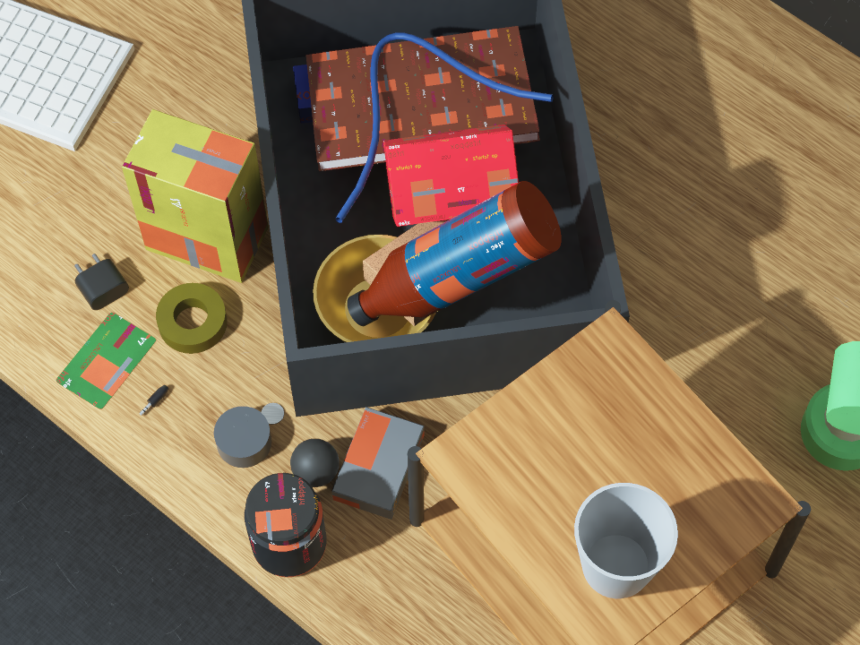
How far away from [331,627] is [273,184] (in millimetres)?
398

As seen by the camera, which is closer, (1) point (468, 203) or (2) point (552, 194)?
(1) point (468, 203)

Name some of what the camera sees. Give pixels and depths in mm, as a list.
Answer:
- coin (273, 413): 1721 mm
- jar (285, 525): 1575 mm

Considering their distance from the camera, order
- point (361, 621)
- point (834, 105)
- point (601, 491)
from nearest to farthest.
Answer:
1. point (601, 491)
2. point (361, 621)
3. point (834, 105)

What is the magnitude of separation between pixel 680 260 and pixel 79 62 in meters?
0.627

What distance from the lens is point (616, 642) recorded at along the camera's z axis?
4.809 ft

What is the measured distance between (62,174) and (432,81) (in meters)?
0.374

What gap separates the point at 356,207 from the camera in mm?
1815

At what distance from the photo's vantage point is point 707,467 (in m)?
1.530

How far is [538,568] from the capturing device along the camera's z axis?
1.493 m

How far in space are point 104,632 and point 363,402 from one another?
0.804 metres

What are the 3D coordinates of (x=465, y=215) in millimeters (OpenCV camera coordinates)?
(30, -91, 1600)

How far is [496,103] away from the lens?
176.6cm

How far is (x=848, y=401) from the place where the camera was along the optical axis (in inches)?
62.63

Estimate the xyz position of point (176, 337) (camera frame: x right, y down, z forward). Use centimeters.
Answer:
(-23.4, 1.4, 173.7)

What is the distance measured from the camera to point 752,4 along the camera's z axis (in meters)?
1.922

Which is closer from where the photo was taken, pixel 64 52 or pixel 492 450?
pixel 492 450

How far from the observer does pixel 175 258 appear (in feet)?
5.870
